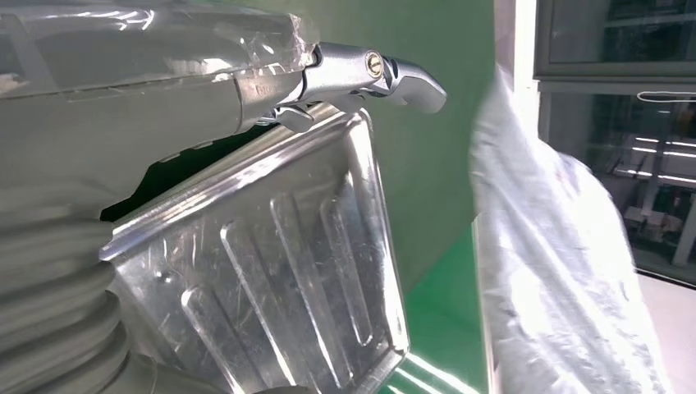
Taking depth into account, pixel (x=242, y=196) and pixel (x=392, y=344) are 0.278 m apart.
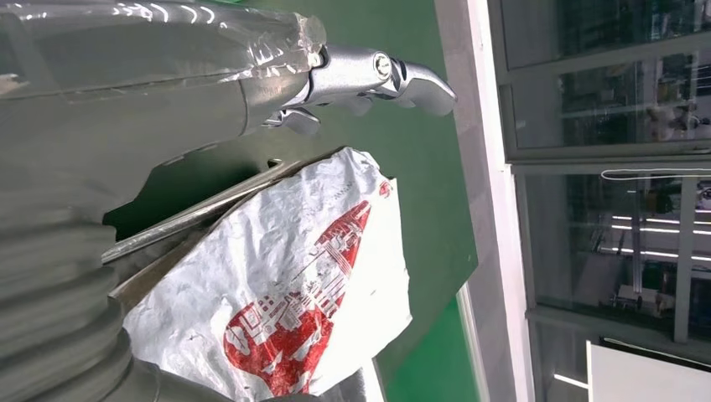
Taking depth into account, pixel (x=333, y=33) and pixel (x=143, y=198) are 0.299 m apart.
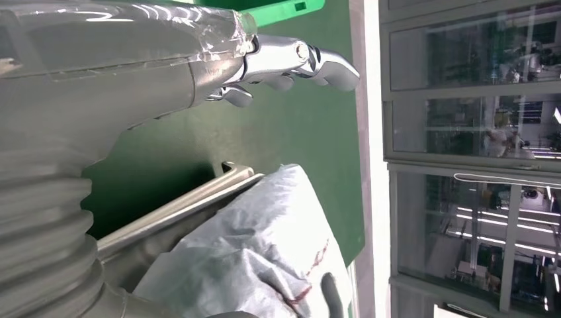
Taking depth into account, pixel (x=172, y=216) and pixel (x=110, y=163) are 0.098 m apart.
